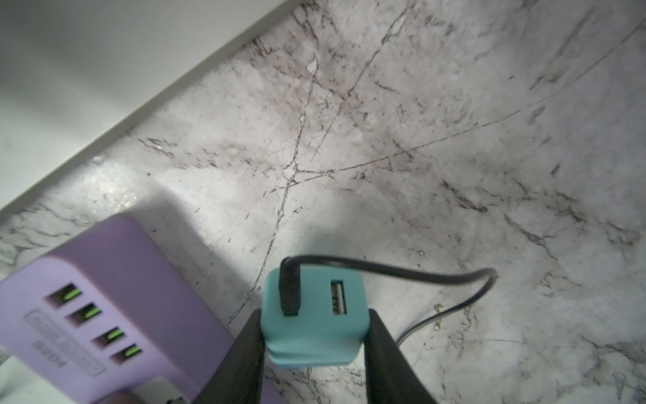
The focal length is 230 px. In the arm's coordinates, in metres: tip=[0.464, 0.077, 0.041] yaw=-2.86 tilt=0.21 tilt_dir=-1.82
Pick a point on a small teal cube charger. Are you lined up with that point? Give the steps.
Small teal cube charger: pixel (315, 315)
Spot straight below the gripper: (316, 325)
Offset right in the image ≈ -0.002 m
Offset up in the image ≈ 0.014 m
Image right, in the arm's axes = (cos(yaw), sin(yaw)) = (cos(-2.86), sin(-2.86)) = (-0.961, -0.278)
Image up, in the arm's axes = (-sin(yaw), cos(yaw)) = (0.278, -0.961)
Move = offset right × image right + offset up × image up = -0.002 × (-0.961, -0.278) + 0.014 × (0.278, -0.961) = (0.006, -0.013) m
Target = tip + move = (0.464, 0.077) + (0.006, -0.013) = (0.470, 0.064) m
Distance to move = √(0.006² + (-0.013)²) = 0.014 m
Lined up (within 0.02 m)? 0.014 < 0.02, so yes
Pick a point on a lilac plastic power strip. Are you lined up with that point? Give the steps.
Lilac plastic power strip: pixel (104, 297)
Spot straight below the gripper: (316, 325)
Offset right in the image ≈ -0.076 m
Offset up in the image ≈ 0.021 m
Image right, in the arm's axes = (cos(yaw), sin(yaw)) = (cos(-2.86), sin(-2.86)) = (-0.961, -0.278)
Image up, in the arm's axes = (-sin(yaw), cos(yaw)) = (0.278, -0.961)
Move = offset right × image right + offset up × image up = -0.076 × (-0.961, -0.278) + 0.021 × (0.278, -0.961) = (0.079, 0.001) m
Target = tip + move = (0.464, 0.077) + (0.079, 0.001) = (0.543, 0.078) m
Distance to move = √(0.079² + 0.001²) = 0.079 m
Lined up (within 0.02 m)? 0.079 ≥ 0.02, so no
